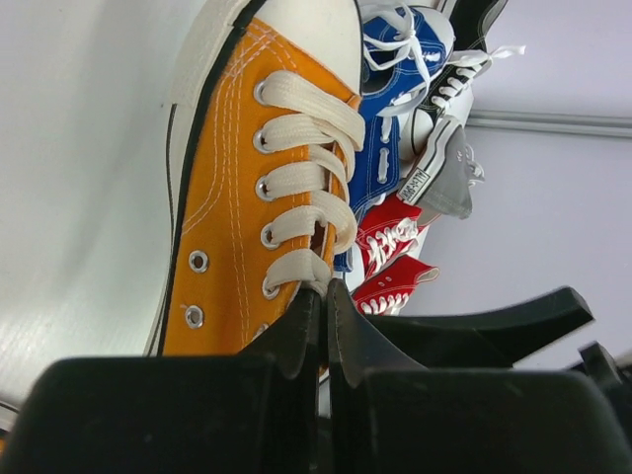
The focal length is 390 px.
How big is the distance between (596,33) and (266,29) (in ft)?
2.01

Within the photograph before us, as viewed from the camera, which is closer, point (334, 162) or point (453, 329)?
point (334, 162)

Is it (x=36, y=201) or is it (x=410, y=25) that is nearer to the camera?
(x=36, y=201)

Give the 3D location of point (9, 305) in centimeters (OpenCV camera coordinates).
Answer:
(-17.4, 3.8, 21.3)

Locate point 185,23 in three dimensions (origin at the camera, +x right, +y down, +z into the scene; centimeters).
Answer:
(-9.1, -14.4, 25.6)

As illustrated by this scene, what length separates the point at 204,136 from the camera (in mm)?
140

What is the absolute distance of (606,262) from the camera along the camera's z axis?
0.63m

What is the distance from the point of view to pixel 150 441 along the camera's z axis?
1.18 inches

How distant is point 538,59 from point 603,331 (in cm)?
44.8

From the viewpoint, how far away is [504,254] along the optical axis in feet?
2.33

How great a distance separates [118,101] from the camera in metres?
0.23

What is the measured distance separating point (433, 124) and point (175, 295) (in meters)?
0.45

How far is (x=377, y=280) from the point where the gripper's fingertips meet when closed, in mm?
377

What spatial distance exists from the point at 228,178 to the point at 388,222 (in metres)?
0.35

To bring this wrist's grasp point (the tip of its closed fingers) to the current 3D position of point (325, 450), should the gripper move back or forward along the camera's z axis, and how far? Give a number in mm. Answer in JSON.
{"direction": "back", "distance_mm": 34}

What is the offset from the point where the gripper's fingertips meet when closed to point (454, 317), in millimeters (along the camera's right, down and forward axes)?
(64, 20, 38)

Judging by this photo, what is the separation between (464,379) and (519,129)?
0.86m

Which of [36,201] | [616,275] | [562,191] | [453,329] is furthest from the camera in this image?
[562,191]

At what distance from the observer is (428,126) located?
1.666ft

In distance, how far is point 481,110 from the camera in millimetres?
798

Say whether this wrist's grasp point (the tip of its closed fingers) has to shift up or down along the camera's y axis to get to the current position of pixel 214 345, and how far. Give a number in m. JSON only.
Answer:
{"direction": "down", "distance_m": 0.024}

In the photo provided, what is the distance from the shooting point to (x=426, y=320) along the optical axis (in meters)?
0.19

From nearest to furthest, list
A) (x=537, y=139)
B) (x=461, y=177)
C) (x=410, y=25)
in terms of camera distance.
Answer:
(x=410, y=25)
(x=461, y=177)
(x=537, y=139)

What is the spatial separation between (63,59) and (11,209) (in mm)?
86

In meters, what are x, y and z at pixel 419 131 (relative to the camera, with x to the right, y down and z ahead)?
(0.128, -0.138, 0.501)

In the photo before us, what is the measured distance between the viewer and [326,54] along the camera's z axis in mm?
142

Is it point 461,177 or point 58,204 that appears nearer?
point 58,204
